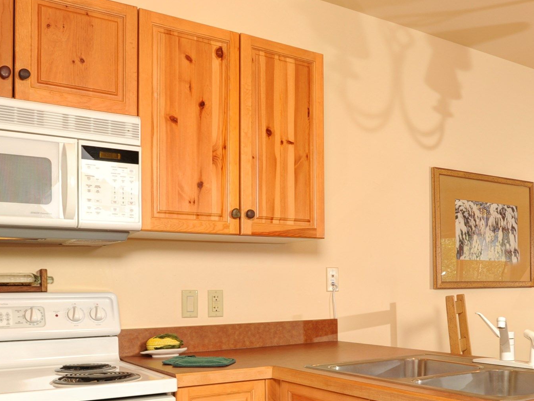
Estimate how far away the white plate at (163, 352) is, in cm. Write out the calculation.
Edge pixels: (139, 355), (187, 350)
Actual size ≈ 18.4 cm
Size in pixels = sqrt((187 - 139)^2 + (355 - 350)^2) = 48 px
Focal length ≈ 630 px
Distance = focal length * actual size / size in pixels = 630 * 18.4 / 48 = 241.5 cm
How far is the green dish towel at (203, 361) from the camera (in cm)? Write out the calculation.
Edge pixels: (163, 361), (235, 361)
Actual size ≈ 25.3 cm
Size in pixels = 235 - 163 = 72 px
Distance = focal length * actual size / size in pixels = 630 * 25.3 / 72 = 221.4 cm
